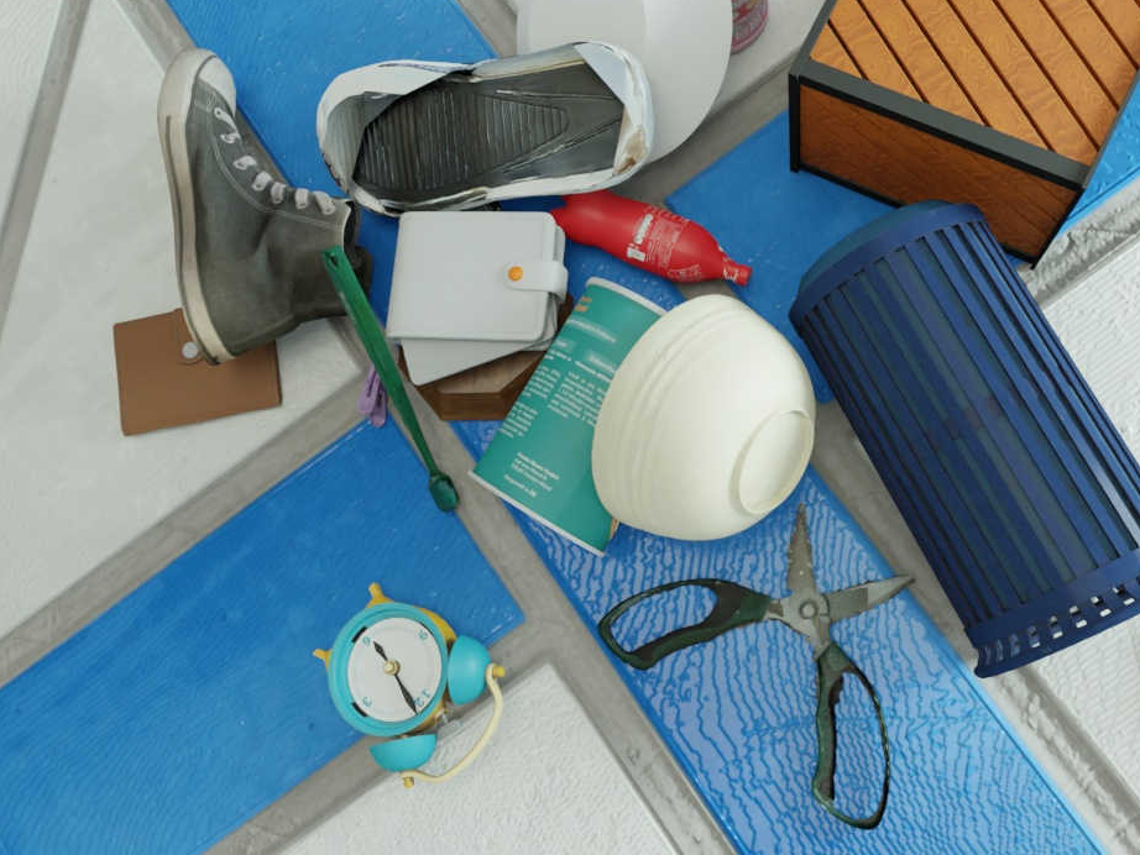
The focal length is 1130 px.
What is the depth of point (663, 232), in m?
0.736
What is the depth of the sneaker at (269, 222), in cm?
78.9
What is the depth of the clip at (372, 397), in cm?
78.5
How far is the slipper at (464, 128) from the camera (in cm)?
76.3
